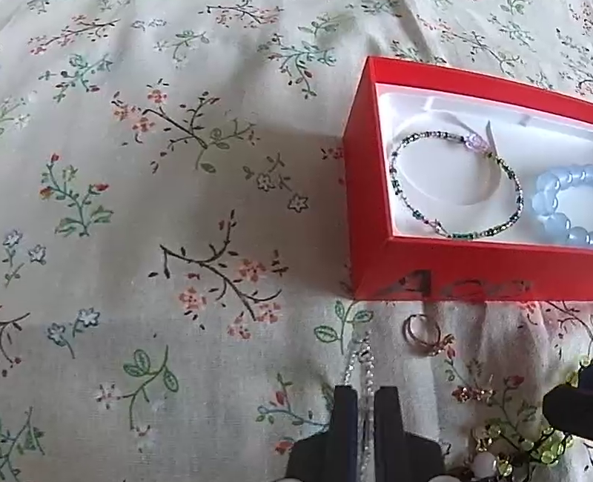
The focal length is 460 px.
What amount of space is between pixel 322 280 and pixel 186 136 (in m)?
0.10

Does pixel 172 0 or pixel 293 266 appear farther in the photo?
pixel 172 0

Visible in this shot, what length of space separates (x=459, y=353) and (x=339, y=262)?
0.225 feet

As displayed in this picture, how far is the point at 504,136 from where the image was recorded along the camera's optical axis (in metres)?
0.20

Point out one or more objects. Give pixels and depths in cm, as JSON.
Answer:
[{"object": "red box", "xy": [502, 280], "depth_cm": 17.7}]

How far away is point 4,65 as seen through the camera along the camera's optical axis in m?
0.23

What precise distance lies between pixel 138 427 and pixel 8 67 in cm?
22.8

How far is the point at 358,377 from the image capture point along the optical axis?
0.17 meters

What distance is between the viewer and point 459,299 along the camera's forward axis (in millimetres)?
197

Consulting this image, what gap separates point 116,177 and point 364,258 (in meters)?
0.12

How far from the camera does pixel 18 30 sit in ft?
0.82

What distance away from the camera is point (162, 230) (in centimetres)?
19.0

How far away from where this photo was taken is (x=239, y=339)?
0.585 ft

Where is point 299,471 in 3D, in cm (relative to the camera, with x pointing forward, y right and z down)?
(8.4, 0.0, 4.6)

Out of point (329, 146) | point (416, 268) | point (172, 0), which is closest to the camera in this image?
point (416, 268)

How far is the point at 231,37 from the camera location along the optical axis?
0.873ft

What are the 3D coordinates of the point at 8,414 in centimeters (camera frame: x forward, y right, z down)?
(14.7, -11.9, 6.4)

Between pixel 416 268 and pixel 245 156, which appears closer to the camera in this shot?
pixel 416 268
